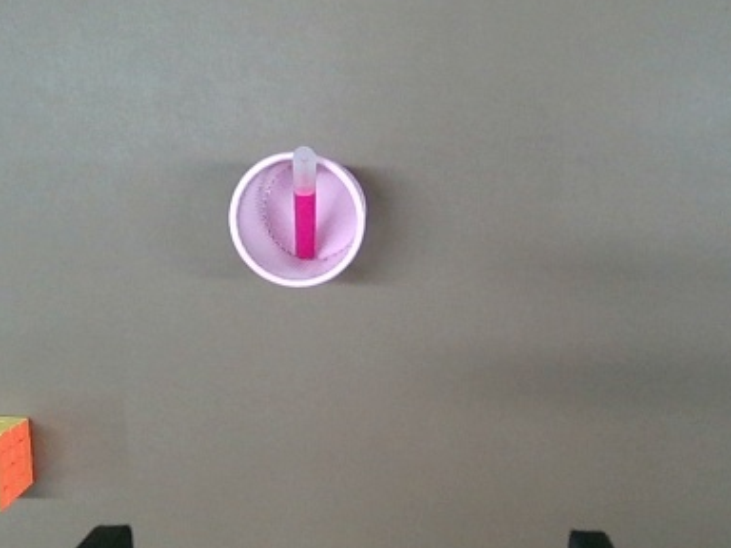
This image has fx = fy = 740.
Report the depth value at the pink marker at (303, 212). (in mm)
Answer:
The pink marker at (303, 212) sits about 524 millimeters away.
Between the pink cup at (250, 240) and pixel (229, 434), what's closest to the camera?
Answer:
That's the pink cup at (250, 240).
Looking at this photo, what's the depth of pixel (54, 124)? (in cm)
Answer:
Pixel (54, 124) sits about 58.7 centimeters away.
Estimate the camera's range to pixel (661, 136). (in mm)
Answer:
Around 568 millimeters.
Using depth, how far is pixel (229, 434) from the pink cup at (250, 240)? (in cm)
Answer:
approx 18.7 centimeters
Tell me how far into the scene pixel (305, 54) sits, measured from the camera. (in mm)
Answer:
Maybe 570 millimeters.
